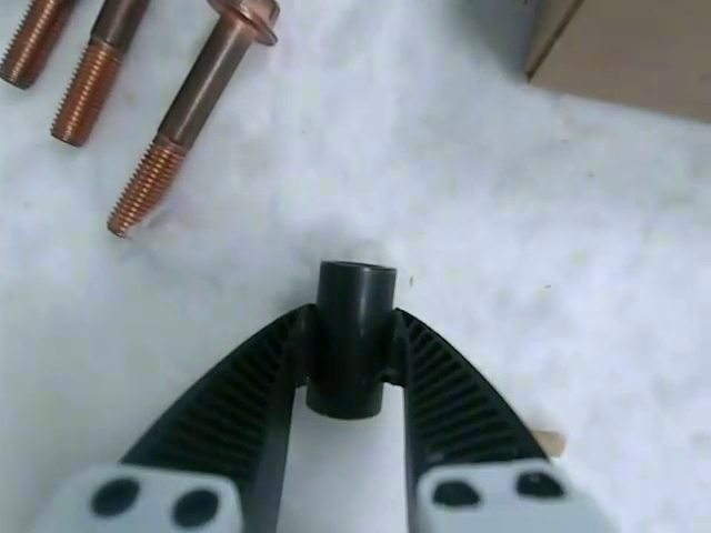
The depth of the stubby black sleeve @ (x=356, y=291) is 11.8 centimetres.
The direct distance between the spot at pixel (x=197, y=430) and the stubby black sleeve @ (x=356, y=291) works out to 4.6 centimetres.
The real-world distance between the spot at pixel (x=382, y=130) and the spot at pixel (x=538, y=249) is approximately 5.0 centimetres.
Checking the spot at pixel (x=136, y=491) against the spot at pixel (x=382, y=130), the farther from the camera turns out to be the spot at pixel (x=382, y=130).
The depth at the spot at pixel (x=197, y=430) is 8.8 centimetres.
Measured point to point, the spot at pixel (x=136, y=491) and the spot at pixel (x=46, y=133) are 11.1 centimetres apart.
The direct distance between the spot at pixel (x=656, y=470) and the spot at pixel (x=619, y=453) works out to 0.9 centimetres.
